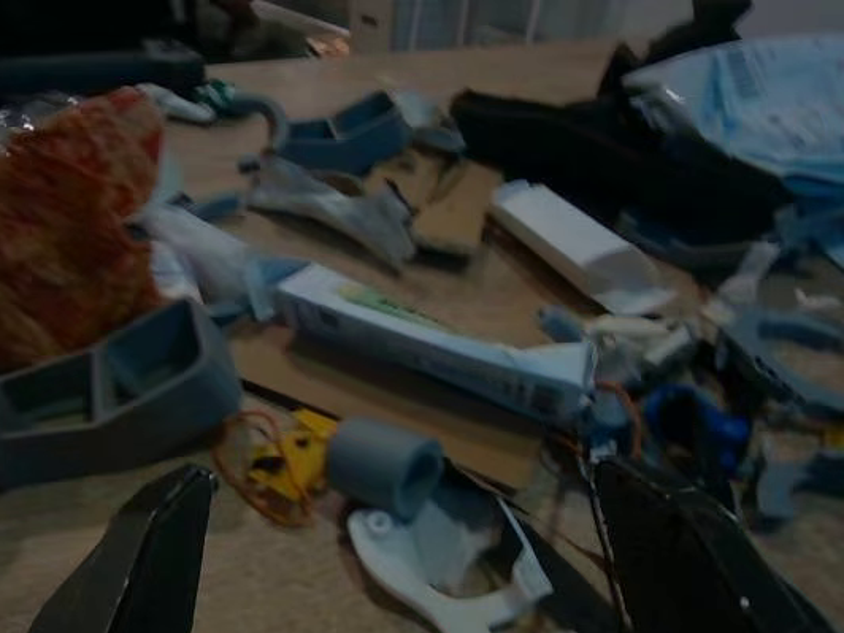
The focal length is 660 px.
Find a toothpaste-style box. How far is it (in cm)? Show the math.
Pixel: (424, 337)
Endpoints: (276, 298), (589, 392)
Span in pixels = √((589 − 276)² + (392 − 298)²) = 327 px
True span ≈ 12.7 cm
Distance from the camera = focal length × true span / span in pixels = 660 × 12.7 / 327 = 25.6 cm
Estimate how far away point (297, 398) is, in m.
0.254
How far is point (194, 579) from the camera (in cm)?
9.5
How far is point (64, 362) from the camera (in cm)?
24.0
